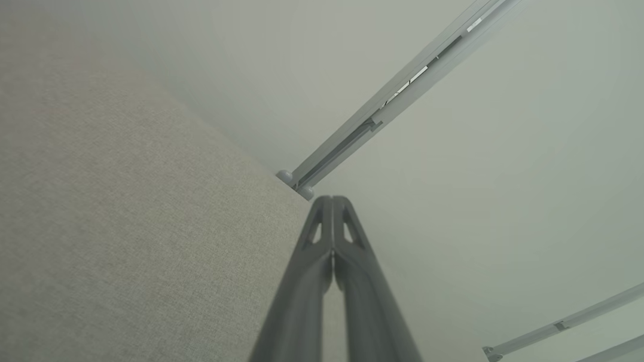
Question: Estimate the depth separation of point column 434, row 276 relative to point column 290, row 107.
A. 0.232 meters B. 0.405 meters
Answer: A. 0.232 meters

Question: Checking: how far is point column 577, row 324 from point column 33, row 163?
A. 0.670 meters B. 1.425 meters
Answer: B. 1.425 meters

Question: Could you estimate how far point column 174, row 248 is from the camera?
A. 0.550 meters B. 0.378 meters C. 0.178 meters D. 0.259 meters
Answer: D. 0.259 meters

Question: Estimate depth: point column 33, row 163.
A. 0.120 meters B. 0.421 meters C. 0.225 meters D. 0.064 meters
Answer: C. 0.225 meters

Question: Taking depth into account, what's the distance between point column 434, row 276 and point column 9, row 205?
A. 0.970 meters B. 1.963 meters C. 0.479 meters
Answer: A. 0.970 meters

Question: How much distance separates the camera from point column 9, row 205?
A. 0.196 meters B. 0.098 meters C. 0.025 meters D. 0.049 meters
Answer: A. 0.196 meters

